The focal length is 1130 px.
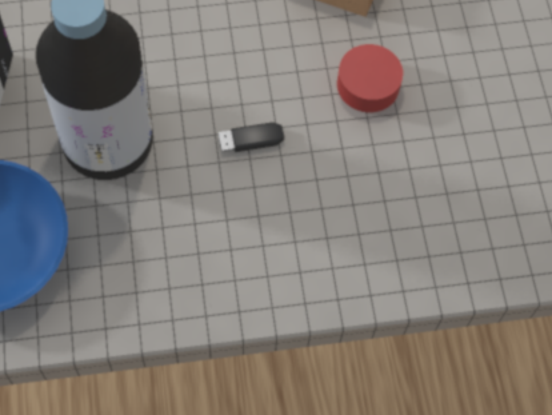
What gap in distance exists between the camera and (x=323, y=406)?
1505mm

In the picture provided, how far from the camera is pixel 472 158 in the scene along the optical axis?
31.01 inches

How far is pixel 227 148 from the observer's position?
0.777 metres

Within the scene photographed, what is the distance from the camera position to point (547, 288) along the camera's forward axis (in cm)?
75.1

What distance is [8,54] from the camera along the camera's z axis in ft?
2.609

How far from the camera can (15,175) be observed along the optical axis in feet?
2.467

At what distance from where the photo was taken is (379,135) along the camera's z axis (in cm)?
79.2
